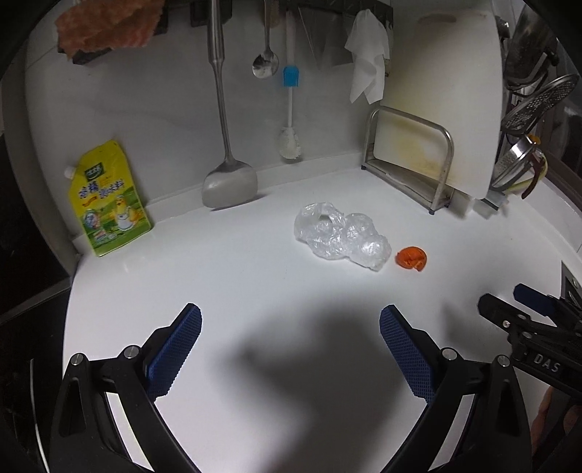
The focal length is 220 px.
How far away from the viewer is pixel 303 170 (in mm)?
449

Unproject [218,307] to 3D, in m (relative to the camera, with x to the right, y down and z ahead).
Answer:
(-0.083, 0.072, 0.236)

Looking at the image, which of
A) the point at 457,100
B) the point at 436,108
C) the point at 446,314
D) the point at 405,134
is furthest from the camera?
the point at 405,134

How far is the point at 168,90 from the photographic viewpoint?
0.243 m

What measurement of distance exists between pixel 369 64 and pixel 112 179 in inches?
18.43

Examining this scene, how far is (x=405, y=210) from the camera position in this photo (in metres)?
0.378

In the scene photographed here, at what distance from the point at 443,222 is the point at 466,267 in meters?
0.116

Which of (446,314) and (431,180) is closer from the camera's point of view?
(446,314)

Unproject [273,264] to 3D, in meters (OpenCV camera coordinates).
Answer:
(-0.022, 0.027, 0.285)

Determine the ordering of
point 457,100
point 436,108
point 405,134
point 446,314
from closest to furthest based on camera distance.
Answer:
point 446,314
point 457,100
point 436,108
point 405,134

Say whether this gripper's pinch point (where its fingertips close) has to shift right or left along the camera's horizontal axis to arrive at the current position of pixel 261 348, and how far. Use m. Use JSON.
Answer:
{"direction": "left", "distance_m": 0.029}

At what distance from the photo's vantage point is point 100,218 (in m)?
0.272

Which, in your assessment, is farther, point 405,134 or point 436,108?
point 405,134

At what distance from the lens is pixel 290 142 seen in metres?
0.388

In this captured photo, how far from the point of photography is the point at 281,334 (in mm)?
213

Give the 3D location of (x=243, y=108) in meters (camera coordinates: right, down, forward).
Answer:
(-0.079, -0.226, 0.320)

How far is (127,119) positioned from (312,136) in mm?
349

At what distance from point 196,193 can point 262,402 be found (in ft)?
1.128

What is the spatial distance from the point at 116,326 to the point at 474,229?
0.621 m

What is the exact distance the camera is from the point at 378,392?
0.530ft

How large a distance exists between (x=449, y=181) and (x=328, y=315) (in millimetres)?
322

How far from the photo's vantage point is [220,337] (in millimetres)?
208

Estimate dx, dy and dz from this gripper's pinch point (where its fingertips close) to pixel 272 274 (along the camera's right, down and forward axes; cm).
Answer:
(-2.3, 0.4, 14.2)

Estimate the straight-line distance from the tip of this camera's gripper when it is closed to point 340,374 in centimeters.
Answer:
11.1

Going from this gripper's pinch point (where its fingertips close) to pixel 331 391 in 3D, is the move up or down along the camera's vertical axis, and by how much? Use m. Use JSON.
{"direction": "down", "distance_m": 0.099}

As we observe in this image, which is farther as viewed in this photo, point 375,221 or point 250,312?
point 375,221

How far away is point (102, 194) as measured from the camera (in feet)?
0.862
